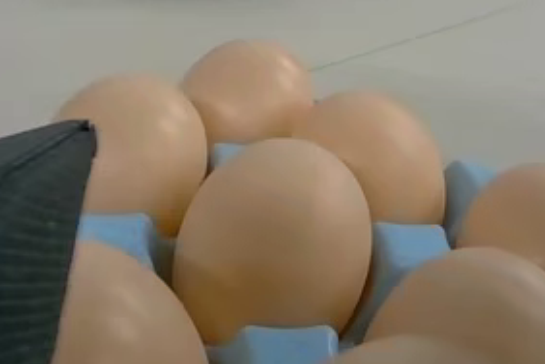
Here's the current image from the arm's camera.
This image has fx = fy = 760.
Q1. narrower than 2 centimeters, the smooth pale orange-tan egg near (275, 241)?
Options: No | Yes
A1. No

